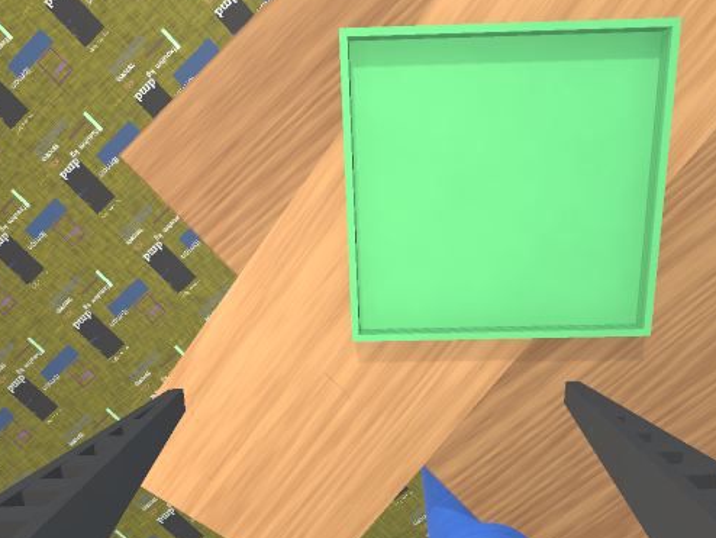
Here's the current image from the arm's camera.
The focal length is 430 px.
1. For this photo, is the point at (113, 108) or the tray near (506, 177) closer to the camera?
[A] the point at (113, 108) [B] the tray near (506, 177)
[B]
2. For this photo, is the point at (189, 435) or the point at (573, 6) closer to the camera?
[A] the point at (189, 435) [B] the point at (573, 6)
[B]
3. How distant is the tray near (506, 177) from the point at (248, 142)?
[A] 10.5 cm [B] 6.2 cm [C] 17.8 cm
[C]
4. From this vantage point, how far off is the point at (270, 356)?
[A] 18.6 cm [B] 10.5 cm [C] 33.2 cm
[C]
